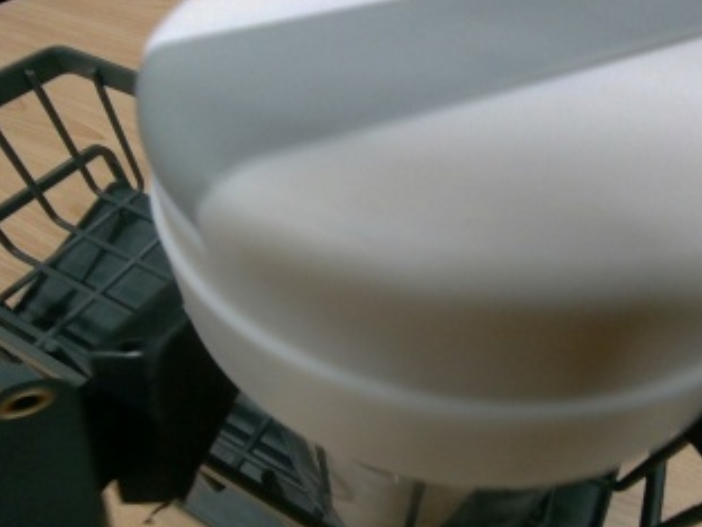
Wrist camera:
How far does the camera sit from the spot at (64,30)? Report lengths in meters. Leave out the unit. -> 0.421
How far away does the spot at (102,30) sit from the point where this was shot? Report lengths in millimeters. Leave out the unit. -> 421
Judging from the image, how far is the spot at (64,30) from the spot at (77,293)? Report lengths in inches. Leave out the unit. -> 12.8
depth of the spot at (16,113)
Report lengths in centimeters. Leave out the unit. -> 33.8
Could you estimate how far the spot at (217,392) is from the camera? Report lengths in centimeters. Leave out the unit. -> 8.1
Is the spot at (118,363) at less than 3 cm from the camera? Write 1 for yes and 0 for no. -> 0
